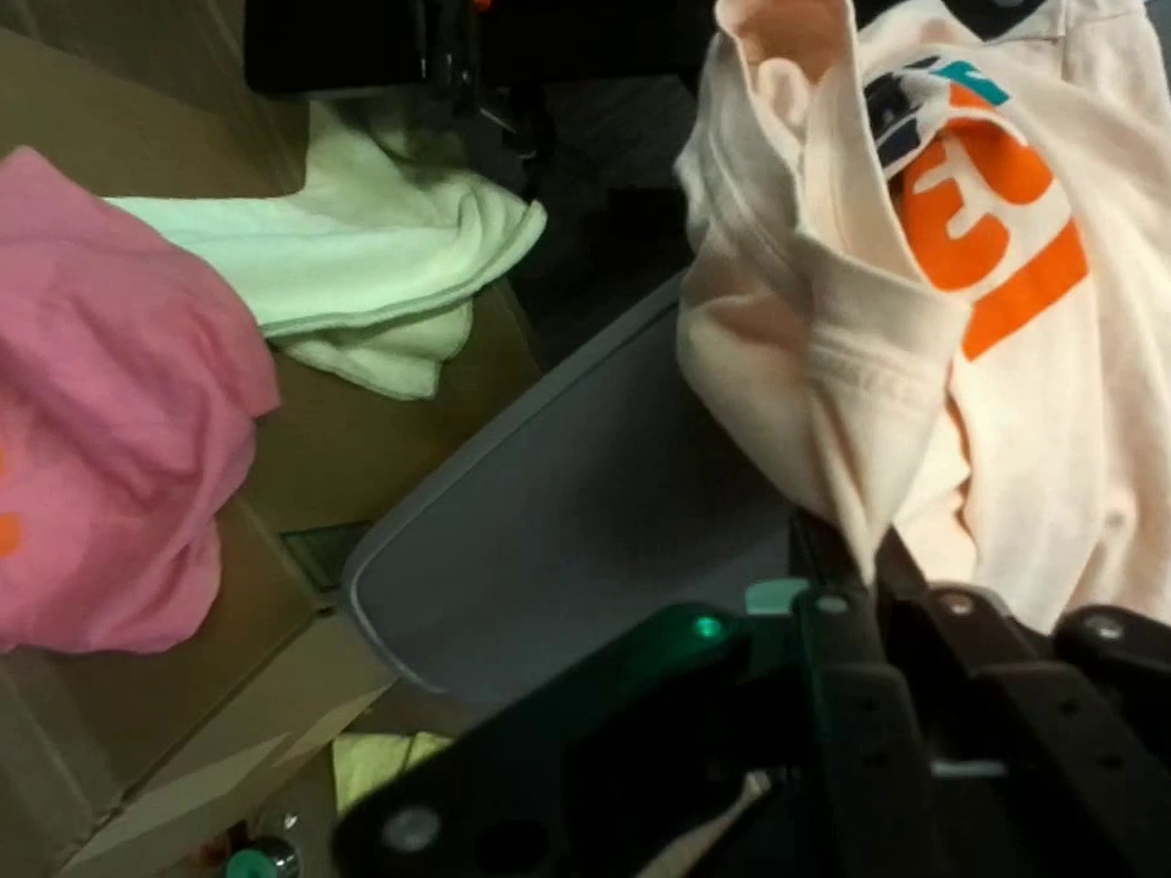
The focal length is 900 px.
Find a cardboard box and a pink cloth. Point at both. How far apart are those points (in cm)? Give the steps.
Cardboard box: pixel (83, 760), depth ≈ 46.5 cm
Pink cloth: pixel (88, 376), depth ≈ 40.1 cm
Offset across the image ≈ 20.0 cm
Depth offset = 46.5 − 40.1 = 6.4 cm
Distance = √(offset across the image² + depth offset²) = √(20.0² + 6.4²) = 21.0 cm
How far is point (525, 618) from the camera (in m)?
0.338
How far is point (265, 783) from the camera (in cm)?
66.7
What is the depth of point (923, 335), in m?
0.154
